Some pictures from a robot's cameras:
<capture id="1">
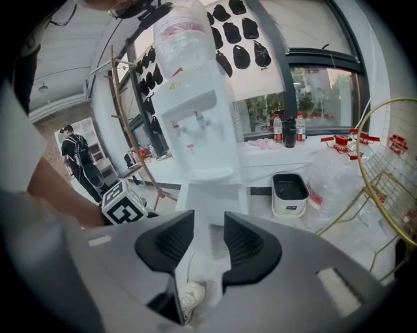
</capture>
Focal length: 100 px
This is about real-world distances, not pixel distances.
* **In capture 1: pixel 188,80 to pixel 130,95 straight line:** 67.7 in
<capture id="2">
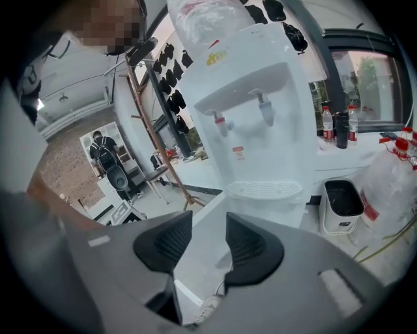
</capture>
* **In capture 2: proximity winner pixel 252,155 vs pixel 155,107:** pixel 252,155
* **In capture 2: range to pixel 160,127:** 60.9 in
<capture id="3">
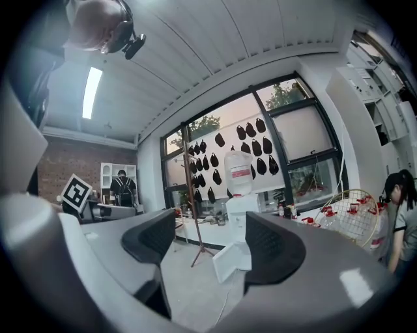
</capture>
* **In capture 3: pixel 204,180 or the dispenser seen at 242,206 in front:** the dispenser seen at 242,206
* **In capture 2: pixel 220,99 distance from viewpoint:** 8.4 in
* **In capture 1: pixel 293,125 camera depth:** 19.3 in
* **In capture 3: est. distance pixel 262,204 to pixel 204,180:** 42.8 in
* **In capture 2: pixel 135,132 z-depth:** 64.2 in
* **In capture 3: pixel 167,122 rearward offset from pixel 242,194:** 48.5 in
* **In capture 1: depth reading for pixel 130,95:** 44.2 in
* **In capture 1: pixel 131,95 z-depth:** 43.8 in
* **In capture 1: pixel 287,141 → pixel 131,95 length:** 81.6 in
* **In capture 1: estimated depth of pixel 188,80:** 10.0 in
